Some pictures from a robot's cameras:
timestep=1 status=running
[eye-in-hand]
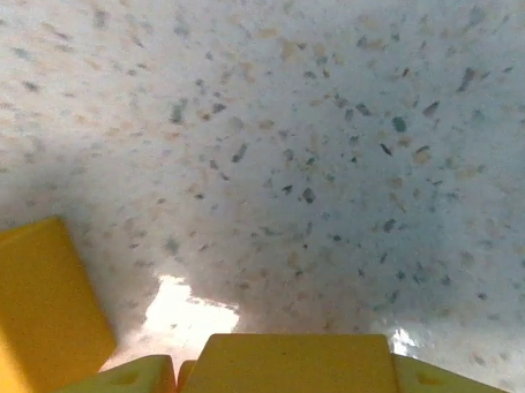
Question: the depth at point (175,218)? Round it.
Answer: 11 centimetres

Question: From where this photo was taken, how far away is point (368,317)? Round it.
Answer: 11 centimetres

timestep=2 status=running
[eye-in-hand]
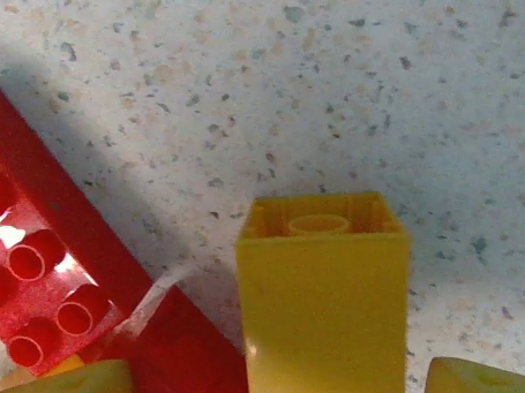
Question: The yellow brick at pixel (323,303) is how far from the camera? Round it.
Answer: 9 centimetres

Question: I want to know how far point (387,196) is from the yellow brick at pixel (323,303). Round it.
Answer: 4 centimetres

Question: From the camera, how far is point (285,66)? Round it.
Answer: 10 centimetres

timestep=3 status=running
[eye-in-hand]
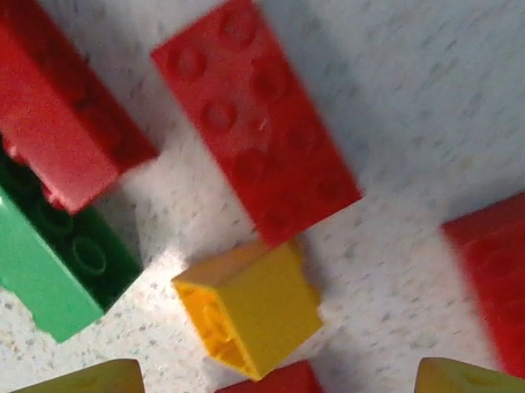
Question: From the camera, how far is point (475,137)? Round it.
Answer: 14 centimetres

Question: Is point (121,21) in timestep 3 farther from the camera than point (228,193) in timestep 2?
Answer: yes

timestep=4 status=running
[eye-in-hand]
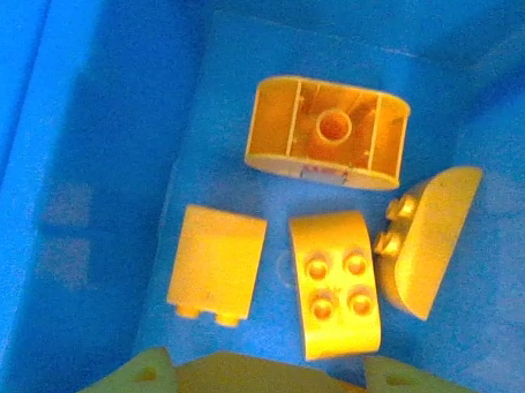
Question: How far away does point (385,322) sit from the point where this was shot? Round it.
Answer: 20 centimetres

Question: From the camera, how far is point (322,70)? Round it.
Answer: 21 centimetres

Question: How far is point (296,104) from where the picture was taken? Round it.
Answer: 17 centimetres

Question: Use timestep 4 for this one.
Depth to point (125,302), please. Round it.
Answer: 17 centimetres

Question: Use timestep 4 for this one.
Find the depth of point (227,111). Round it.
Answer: 21 centimetres

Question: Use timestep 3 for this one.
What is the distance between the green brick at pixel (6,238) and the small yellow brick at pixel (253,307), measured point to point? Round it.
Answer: 7 centimetres

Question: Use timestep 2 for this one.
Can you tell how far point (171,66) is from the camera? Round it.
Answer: 11 centimetres

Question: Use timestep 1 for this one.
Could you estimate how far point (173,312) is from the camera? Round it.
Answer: 11 centimetres

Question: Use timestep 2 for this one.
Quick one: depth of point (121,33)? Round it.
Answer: 11 centimetres

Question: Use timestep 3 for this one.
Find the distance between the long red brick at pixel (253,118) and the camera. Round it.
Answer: 12 centimetres

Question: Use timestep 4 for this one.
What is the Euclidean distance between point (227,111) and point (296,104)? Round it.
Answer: 5 centimetres

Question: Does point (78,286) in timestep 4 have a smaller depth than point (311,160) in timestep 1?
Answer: no

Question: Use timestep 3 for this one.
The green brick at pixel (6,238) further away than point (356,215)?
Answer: no

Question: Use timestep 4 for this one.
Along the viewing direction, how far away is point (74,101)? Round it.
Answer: 10 centimetres

